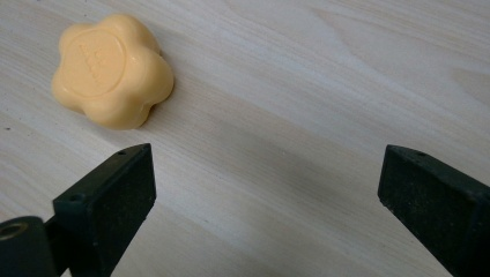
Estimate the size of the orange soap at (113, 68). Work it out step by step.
True size ≈ 6.0 cm
Endpoints: (88, 117), (138, 21)
Size in the image = √((138 - 88)² + (117 - 21)²) = 108 px
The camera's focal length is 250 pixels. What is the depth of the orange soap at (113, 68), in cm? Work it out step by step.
Depth = focal length · true size / size in the image = 250 · 6.0 / 108 = 13.9 cm
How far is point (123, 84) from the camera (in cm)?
13.0
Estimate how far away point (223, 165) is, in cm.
15.2
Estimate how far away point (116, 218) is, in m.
0.069
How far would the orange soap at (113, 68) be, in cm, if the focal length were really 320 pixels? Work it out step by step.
Depth = focal length · true size / size in the image = 320 · 6.0 / 108 = 17.8 cm
